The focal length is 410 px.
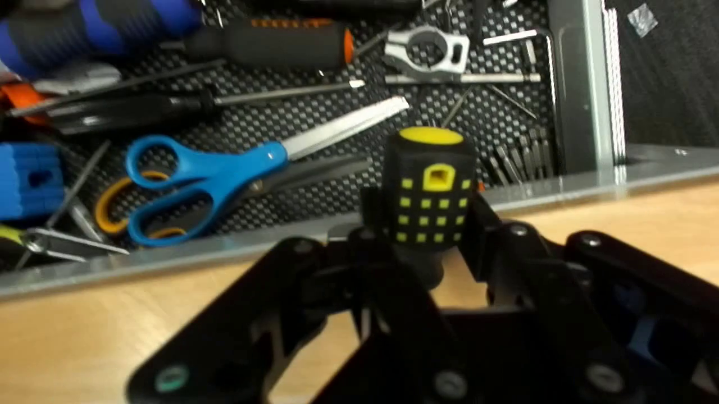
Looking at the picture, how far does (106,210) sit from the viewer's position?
336 millimetres

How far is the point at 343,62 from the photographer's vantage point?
30.2cm

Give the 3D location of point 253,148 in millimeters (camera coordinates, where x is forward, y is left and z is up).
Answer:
(324, 86, 43)

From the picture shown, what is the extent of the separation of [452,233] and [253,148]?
219 millimetres

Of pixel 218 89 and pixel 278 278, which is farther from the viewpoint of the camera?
pixel 218 89

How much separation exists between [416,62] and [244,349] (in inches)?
11.09

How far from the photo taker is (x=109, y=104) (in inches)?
11.95

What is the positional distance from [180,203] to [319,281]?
25.7 centimetres

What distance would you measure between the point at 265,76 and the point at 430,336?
28.4 centimetres

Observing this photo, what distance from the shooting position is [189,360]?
3.13 inches

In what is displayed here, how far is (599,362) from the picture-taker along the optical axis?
7.3cm

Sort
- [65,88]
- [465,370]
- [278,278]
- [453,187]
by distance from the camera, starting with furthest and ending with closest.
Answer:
[65,88] > [453,187] > [278,278] > [465,370]

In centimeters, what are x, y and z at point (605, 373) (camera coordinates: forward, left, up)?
(7.1, -4.2, -2.9)

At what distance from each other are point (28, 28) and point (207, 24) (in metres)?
0.108

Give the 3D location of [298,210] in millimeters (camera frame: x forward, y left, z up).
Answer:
(339, 52, -6)

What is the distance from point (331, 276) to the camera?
0.115 m

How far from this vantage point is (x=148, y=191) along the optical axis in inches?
13.10

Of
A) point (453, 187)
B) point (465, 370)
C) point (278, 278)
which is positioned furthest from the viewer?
point (453, 187)

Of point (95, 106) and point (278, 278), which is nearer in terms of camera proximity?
point (278, 278)

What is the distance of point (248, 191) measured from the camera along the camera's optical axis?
0.333 m

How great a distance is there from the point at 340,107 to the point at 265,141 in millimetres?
66

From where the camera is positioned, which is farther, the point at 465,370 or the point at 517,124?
the point at 517,124

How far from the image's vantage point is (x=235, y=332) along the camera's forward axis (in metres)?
0.087
